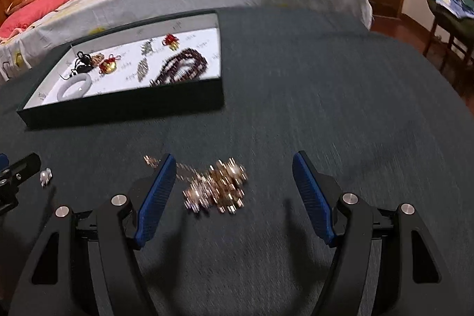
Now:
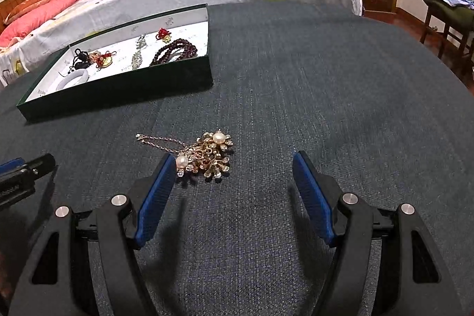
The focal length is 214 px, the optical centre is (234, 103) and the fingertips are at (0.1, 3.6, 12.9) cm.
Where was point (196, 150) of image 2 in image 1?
[209, 181]
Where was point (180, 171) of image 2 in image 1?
[194, 204]
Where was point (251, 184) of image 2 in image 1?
[265, 218]
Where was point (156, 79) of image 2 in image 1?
[164, 96]
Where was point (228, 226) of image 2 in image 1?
[242, 258]
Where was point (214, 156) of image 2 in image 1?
[228, 189]
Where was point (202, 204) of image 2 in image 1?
[216, 236]
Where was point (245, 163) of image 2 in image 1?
[259, 195]
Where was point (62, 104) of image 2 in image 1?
[65, 114]
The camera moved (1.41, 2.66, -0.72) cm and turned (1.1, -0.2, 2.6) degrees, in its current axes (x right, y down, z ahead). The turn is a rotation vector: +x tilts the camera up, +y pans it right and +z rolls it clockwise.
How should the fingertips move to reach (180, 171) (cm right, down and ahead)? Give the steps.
Same point in image 1: (194, 204)
Lens distortion: too large to triangulate
Estimated depth ≈ 13.9 cm
Right of the camera ≈ -3.8 cm
Down from the camera ≈ 4.7 cm
From the fingertips = (right, down, depth) - fingertips = (-3.8, 4.7, 13.9) - (0.1, 3.6, 12.9) = (-3.9, 1.1, 1.0) cm
If I closed now, would that point be between the fingertips? maybe
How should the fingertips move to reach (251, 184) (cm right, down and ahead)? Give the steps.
Same point in image 1: (265, 218)
Lens distortion: too large to triangulate
Estimated depth ≈ 13.9 cm
Right of the camera ≈ 1.1 cm
Down from the camera ≈ 5.6 cm
From the fingertips = (right, down, depth) - fingertips = (1.1, 5.6, 13.9) - (0.1, 3.6, 12.9) = (1.0, 2.0, 1.0) cm
If I closed now, would that point be between the fingertips? no
